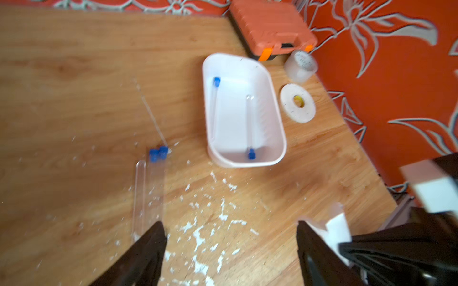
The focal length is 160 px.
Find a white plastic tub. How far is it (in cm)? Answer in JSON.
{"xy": [245, 76], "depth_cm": 42.5}
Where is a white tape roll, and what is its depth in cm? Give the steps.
Pixel: (301, 114)
Edges: (283, 86), (311, 119)
Apparent size = sqrt((311 - 283)^2 + (119 - 86)^2) = 43 px
Physical size: about 12.2 cm
Depth = focal length * physical size / apparent size = 160 * 12.2 / 43 = 45.4 cm
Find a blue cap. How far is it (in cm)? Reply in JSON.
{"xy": [252, 155], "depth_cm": 36.2}
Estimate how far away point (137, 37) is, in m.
0.392
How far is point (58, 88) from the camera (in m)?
0.293
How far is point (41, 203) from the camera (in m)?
0.230
